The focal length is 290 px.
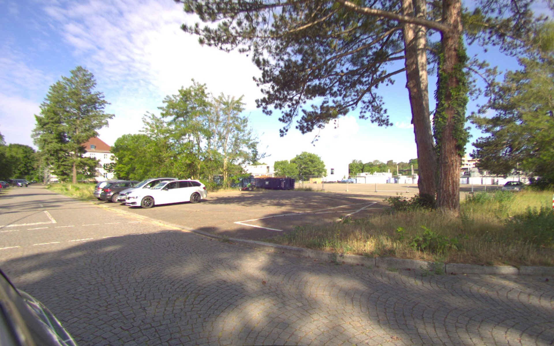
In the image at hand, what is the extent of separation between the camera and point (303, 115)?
16261 millimetres

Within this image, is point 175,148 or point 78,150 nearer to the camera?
point 175,148

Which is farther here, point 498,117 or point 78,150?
point 78,150

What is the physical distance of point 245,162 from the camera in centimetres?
3019

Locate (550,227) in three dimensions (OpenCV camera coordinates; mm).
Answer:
(5688, 1114, 5904)

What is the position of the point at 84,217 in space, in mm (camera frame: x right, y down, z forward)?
(-7626, 1798, 11651)

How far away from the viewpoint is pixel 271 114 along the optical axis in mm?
13965

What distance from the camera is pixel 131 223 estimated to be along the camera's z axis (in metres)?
10.4

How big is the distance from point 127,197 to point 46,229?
695cm

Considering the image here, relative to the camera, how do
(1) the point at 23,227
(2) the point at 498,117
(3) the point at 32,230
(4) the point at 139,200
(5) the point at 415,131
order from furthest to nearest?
(2) the point at 498,117 > (4) the point at 139,200 > (5) the point at 415,131 > (1) the point at 23,227 > (3) the point at 32,230

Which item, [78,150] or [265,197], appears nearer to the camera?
[265,197]

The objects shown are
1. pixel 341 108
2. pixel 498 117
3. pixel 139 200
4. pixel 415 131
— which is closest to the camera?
pixel 415 131

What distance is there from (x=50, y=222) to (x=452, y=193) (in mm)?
13640

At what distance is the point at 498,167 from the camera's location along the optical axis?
3825cm

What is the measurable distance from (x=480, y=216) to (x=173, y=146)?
23.4 metres

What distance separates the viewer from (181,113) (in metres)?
28.8

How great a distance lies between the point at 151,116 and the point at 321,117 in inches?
690

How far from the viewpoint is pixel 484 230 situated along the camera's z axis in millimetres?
6712

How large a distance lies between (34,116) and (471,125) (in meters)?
88.0

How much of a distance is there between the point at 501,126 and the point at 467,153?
39.2m

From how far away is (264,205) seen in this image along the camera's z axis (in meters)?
15.1

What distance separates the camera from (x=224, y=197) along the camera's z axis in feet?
70.2

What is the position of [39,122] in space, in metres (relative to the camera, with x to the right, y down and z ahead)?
(-55.55, -11.55, 68.72)
